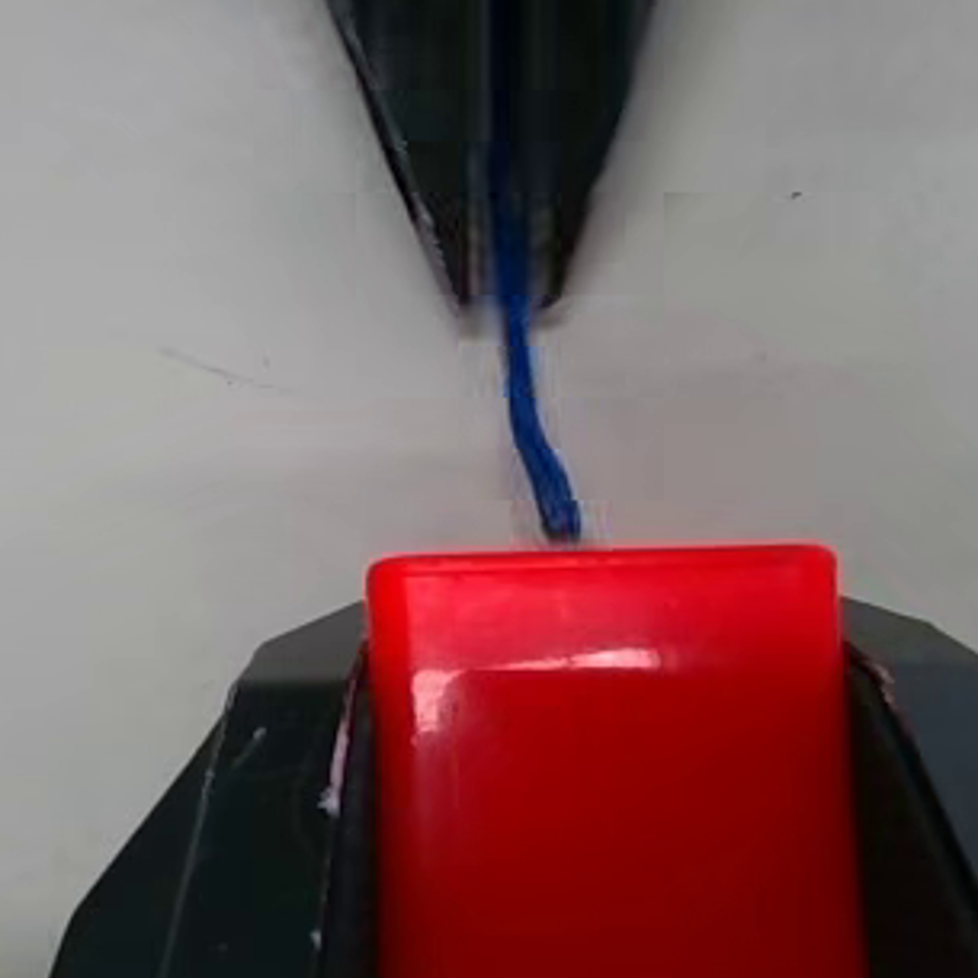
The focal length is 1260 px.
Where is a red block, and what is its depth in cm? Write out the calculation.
Position in the image: (610, 742)
Edges: (381, 804), (849, 790)
Size in pixels = sqrt((849 - 381)**2 + (804 - 790)**2) = 468 px
Actual size ~ 2.9 cm
Depth = focal length * actual size / size in pixels = 1260 * 2.9 / 468 = 7.8 cm
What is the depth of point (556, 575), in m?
0.080
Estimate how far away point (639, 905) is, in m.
0.076
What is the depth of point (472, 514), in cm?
10.6
